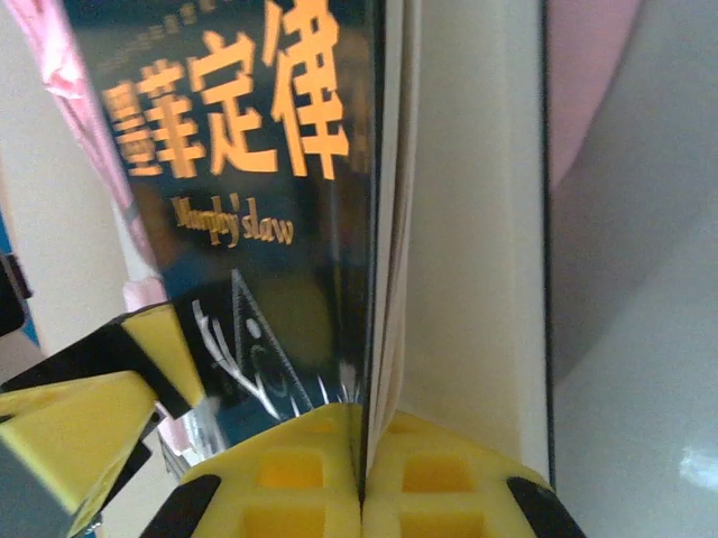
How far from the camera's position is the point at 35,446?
0.129 meters

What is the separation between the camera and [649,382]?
10.8 centimetres

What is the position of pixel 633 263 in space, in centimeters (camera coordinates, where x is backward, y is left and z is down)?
(-10.5, -6.7, -0.1)

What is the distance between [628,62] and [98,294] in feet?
2.452

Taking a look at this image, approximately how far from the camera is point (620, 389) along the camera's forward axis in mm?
114

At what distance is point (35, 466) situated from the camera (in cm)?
12.9

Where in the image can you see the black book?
[247, 224]

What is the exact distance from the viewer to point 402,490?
6.4 centimetres

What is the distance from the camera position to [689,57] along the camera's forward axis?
0.089 meters

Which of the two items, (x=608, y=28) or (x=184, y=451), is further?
(x=184, y=451)

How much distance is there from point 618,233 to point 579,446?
64 mm

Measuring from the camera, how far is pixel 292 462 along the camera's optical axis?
0.072 metres

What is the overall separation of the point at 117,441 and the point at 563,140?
163 millimetres

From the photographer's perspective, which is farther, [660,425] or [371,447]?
[660,425]

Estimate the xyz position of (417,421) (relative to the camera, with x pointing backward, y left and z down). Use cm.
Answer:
(-8.2, -1.1, 2.8)

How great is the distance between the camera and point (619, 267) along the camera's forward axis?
108 mm

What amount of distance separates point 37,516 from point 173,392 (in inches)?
3.60

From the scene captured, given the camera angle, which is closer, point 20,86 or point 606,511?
point 606,511
